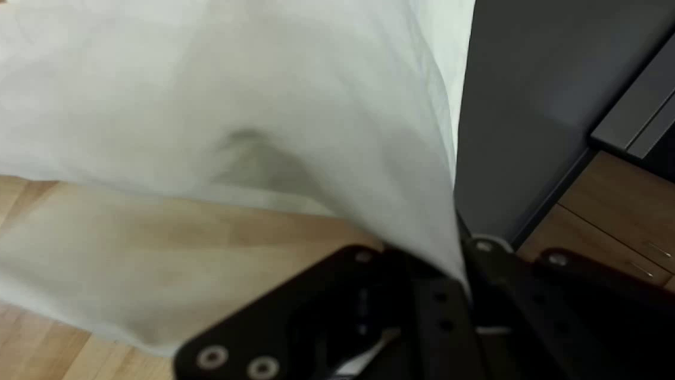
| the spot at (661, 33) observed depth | 1.954 m |
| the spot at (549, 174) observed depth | 2.060 m |
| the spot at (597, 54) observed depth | 1.812 m |
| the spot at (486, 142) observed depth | 1.736 m |
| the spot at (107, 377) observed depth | 0.330 m |
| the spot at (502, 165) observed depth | 1.860 m |
